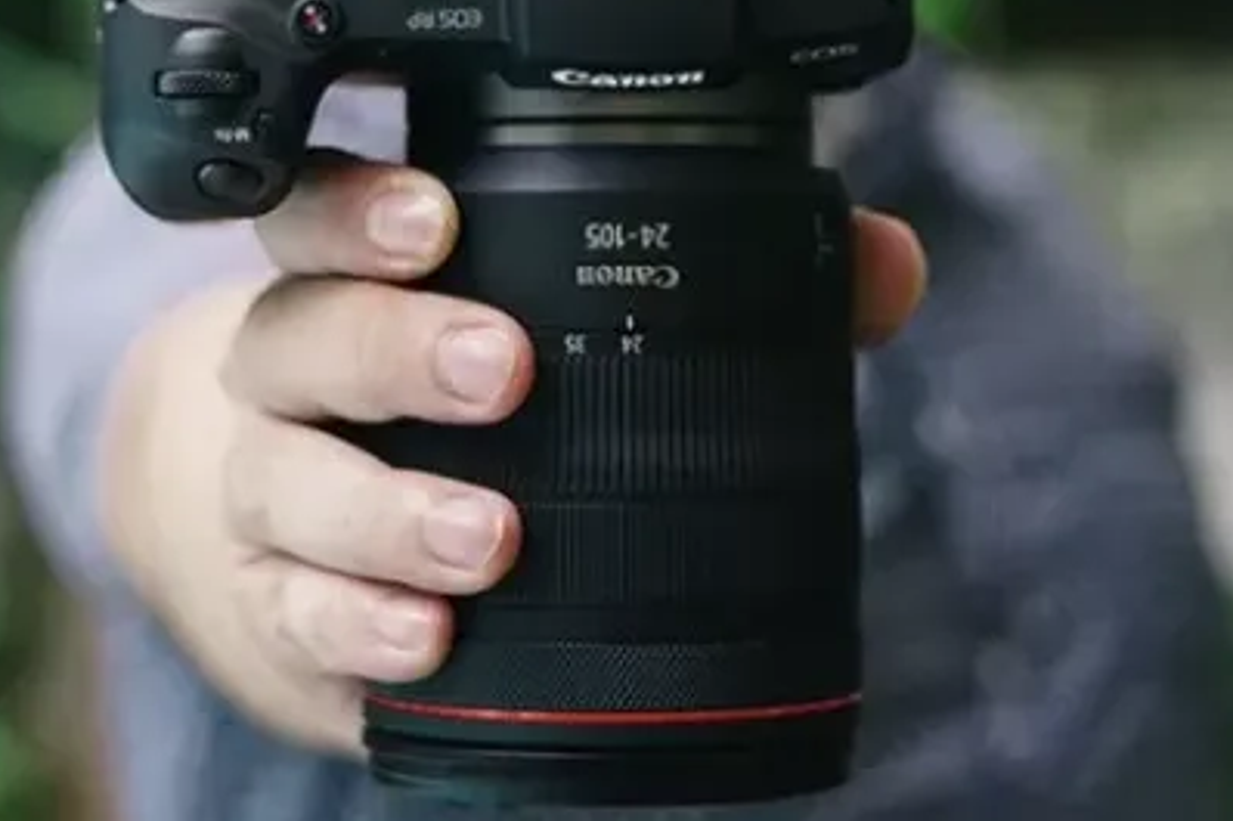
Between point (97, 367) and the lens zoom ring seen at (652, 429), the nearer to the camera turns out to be the lens zoom ring seen at (652, 429).
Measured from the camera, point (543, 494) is 728 millimetres away.
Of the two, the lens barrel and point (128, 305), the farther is point (128, 305).
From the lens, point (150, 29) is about 727 millimetres away.
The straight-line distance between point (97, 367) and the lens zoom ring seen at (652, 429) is 188 millimetres.
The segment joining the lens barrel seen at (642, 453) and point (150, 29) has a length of 104 millimetres.
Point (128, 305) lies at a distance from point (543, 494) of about 178 millimetres.
